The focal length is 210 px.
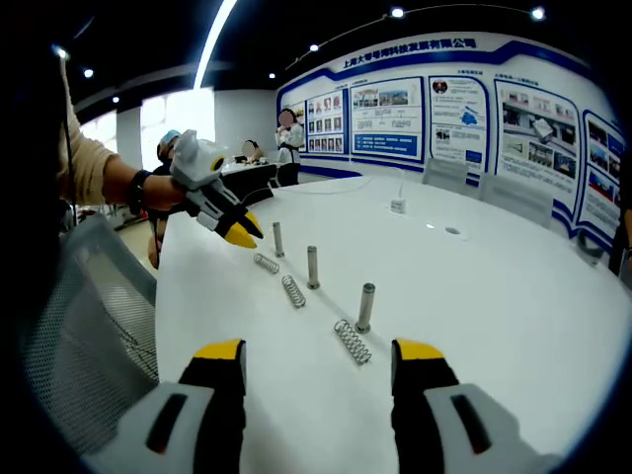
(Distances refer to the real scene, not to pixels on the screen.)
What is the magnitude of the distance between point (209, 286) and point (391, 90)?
8.948 feet

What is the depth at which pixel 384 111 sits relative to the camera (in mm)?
2114

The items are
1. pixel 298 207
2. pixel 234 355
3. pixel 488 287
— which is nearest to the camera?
pixel 234 355

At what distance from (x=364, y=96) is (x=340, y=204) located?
8.348 ft

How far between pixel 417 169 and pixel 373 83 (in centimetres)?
130.3

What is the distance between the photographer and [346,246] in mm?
374

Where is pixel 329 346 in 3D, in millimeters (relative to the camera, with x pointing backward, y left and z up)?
(-187, -10, -100)

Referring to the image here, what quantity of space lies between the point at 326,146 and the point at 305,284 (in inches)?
133.90

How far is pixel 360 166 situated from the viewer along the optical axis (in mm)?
2782

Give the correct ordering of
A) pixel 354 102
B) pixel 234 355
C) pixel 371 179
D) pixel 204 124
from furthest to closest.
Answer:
pixel 204 124
pixel 354 102
pixel 371 179
pixel 234 355

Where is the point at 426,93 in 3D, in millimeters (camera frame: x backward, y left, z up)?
(-1589, -1156, 1635)

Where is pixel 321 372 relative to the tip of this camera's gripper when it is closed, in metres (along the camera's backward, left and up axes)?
(-0.034, 0.002, -0.052)

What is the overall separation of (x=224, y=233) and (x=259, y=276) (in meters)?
0.081

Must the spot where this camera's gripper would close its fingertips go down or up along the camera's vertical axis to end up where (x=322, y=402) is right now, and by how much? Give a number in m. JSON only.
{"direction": "down", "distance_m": 0.066}

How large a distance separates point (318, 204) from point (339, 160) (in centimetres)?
278.9

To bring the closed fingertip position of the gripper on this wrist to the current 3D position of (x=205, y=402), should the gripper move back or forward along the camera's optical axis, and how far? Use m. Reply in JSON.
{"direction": "back", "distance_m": 0.078}

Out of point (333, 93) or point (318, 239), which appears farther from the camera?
point (333, 93)

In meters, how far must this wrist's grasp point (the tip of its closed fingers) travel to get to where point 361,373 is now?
0.070

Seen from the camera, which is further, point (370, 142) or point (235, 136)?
point (235, 136)

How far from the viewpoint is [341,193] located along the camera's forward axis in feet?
2.472

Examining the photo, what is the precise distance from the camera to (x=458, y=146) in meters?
1.573

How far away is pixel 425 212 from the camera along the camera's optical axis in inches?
21.81

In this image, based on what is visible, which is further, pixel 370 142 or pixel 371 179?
pixel 370 142

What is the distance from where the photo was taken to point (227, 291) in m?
0.261

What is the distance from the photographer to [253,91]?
3.714m

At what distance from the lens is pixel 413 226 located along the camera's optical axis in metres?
0.456

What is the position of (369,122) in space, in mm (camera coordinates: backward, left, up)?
(-2369, -669, 1609)
